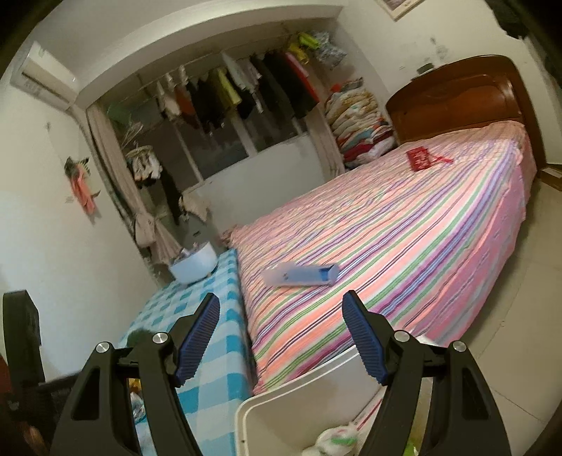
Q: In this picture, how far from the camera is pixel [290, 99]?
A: Roughly 211.6 centimetres.
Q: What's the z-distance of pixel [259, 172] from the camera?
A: It's about 276.8 centimetres away.
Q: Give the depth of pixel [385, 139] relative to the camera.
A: The depth is 215.5 centimetres.
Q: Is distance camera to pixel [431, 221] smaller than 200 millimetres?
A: no
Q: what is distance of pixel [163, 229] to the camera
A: Close to 174.1 centimetres.
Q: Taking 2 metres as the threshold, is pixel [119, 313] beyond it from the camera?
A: no
